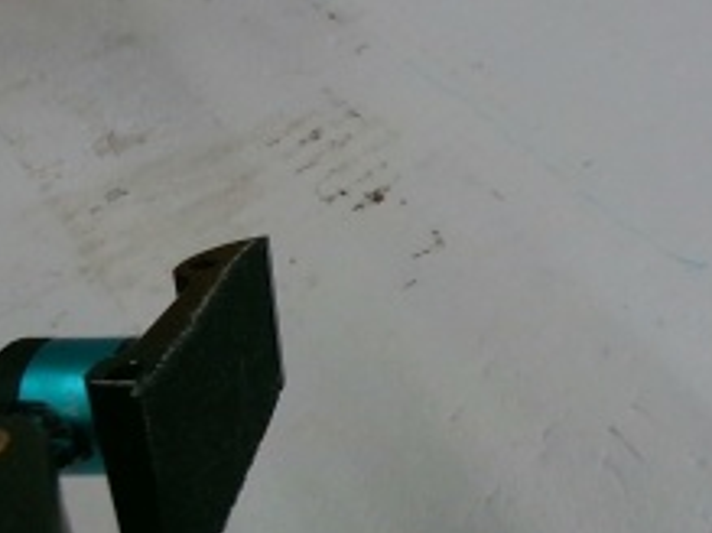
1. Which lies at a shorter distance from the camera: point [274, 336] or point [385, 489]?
Point [274, 336].
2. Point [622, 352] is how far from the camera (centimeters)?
About 21.8 centimeters.
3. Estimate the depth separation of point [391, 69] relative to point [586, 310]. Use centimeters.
About 9.1 centimeters.
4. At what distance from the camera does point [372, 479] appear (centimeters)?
About 20.6 centimeters.
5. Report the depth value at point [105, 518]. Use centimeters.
About 21.2 centimeters.
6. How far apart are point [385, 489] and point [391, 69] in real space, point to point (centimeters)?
About 19.2 centimeters.
